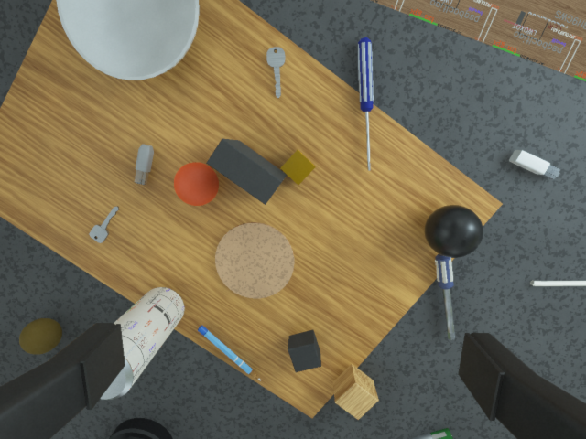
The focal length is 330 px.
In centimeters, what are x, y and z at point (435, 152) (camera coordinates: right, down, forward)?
(15.7, -7.4, 36.6)

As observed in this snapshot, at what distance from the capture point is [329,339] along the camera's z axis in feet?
1.38

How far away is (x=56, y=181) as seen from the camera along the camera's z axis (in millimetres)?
391

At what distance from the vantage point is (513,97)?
13.85 inches

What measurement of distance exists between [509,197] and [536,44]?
1.10m

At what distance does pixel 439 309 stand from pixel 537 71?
28.1cm

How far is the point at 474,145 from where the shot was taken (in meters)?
0.36

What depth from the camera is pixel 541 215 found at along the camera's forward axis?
377 mm

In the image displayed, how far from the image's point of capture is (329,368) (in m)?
0.43

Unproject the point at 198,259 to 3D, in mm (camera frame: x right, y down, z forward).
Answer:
(-115, 49, 404)

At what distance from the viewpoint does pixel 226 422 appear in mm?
454

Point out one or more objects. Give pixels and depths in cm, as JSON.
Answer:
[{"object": "can", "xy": [145, 335], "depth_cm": 32.4}, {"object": "key", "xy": [276, 63], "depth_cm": 35.0}, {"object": "coaster", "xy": [255, 260], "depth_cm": 39.7}, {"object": "screwdriver", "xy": [365, 84], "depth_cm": 34.1}, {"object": "ball", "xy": [196, 184], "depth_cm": 33.8}, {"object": "box", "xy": [246, 169], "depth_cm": 29.9}]

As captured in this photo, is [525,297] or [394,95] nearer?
[394,95]

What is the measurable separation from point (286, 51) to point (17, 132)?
0.32 meters

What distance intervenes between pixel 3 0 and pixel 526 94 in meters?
0.56

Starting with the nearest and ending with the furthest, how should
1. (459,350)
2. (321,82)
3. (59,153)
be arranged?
(321,82) → (59,153) → (459,350)

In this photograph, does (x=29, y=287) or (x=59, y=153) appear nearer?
(x=59, y=153)

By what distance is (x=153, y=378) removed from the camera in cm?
44.4
